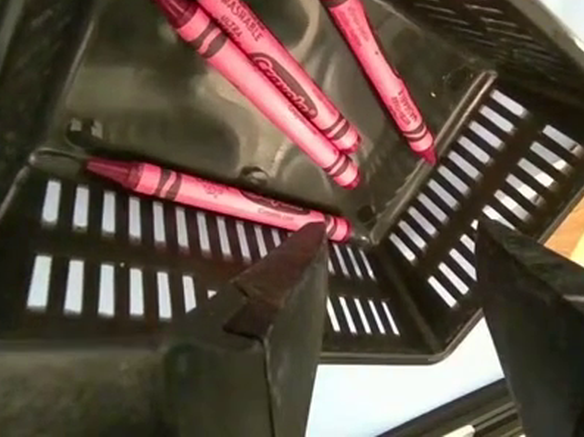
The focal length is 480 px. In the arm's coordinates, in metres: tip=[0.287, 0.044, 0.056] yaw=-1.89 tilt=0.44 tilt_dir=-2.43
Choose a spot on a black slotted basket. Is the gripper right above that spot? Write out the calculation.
Black slotted basket: at (65, 83)
Where the gripper would land: (322, 138)
Gap right in the picture ≈ -0.066 m
Gap up in the picture ≈ 0.029 m
Picture right, in the arm's axes = (cos(yaw), sin(yaw)) = (cos(-1.89), sin(-1.89)) = (-0.314, -0.949)
Picture up, in the arm's axes = (-sin(yaw), cos(yaw)) = (0.949, -0.314)
Move = gap right × picture right + gap up × picture up = -0.066 × (-0.314, -0.949) + 0.029 × (0.949, -0.314) = (0.048, 0.054) m
New position = tip + move = (0.287, 0.044) + (0.048, 0.054) = (0.335, 0.098) m
Length of the move = √(0.048² + 0.054²) = 0.072 m
Lined up (within 0.02 m)? 0.072 ≥ 0.02, so no
